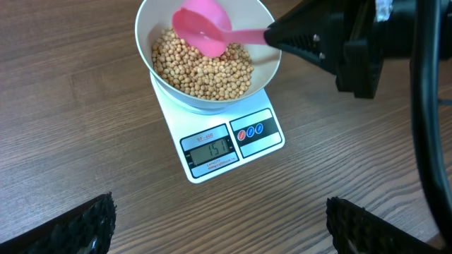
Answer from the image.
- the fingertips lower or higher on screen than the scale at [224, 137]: Lower.
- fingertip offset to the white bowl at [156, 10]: Left: 0.083m; up: 0.077m; forward: 0.230m.
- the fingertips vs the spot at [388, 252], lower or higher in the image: Higher.
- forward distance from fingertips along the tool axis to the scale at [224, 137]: 0.208m.
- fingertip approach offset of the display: 0.195m.
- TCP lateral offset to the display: Left: 0.017m.
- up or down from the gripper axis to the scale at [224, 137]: Down.
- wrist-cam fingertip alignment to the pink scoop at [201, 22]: Left: 0.028m; up: 0.065m.
